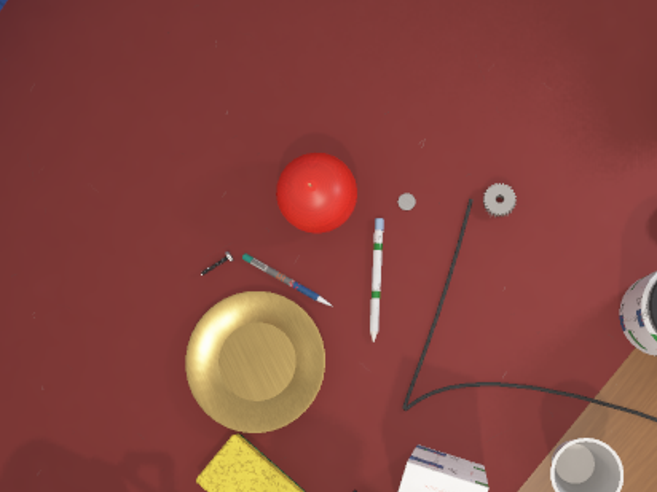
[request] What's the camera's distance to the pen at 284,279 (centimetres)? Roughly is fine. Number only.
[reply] 103
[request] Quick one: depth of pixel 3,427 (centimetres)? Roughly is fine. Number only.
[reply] 106
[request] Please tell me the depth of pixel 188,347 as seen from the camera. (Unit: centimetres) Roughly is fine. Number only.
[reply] 103
